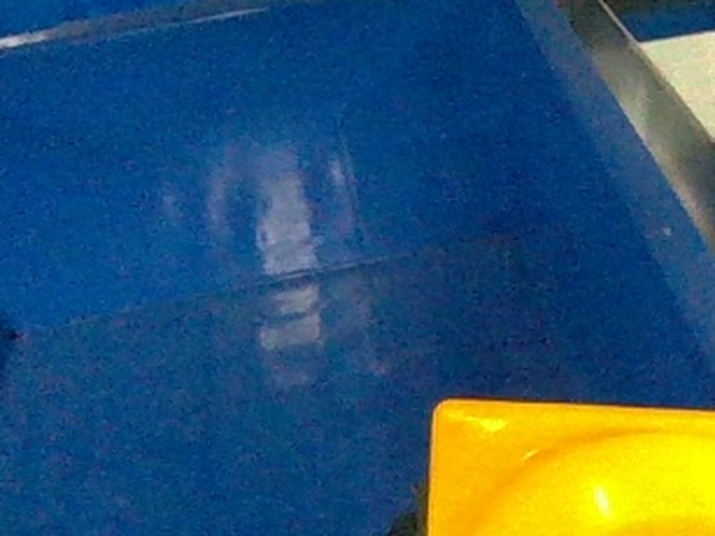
Of the point at (66, 285) and the point at (29, 490), the one nearer the lens is the point at (29, 490).
The depth of the point at (348, 441) is 47cm.
In this image, the depth of the point at (194, 432) is roughly 49cm.
The point at (213, 320) lies at roughly 56cm from the camera.
The segment joining the point at (29, 490) and the point at (345, 460) has a length of 16cm.
From the lens, the point at (138, 495) is about 47cm away.
The real-world distance between the point at (213, 320) and the point at (138, 495) is approximately 12cm.
The distance from the camera to the point at (345, 460) is 46cm.
